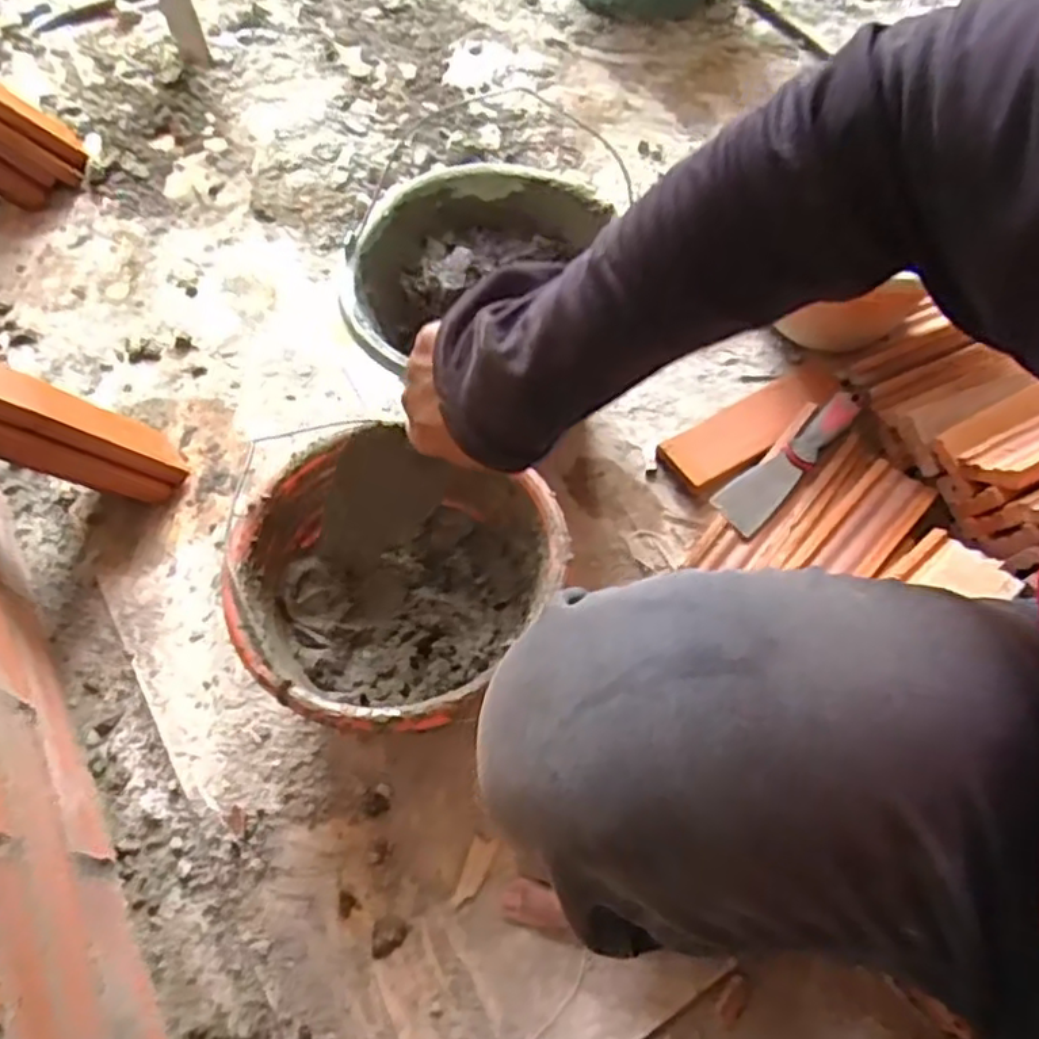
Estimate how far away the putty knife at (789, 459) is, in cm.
80.9
